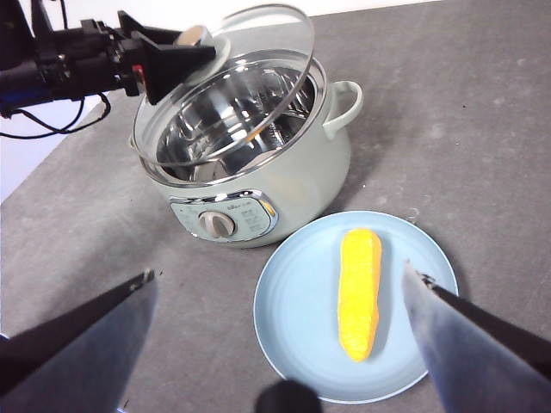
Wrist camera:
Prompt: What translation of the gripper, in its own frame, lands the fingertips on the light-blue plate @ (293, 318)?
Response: Right: 0.4 in, down: 7.3 in and forward: 9.1 in.

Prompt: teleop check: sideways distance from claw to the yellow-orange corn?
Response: Right: 2.8 in.

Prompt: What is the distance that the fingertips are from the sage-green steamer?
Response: Approx. 10.8 in.

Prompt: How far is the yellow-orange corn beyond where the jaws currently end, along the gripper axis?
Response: Approx. 8.0 in.

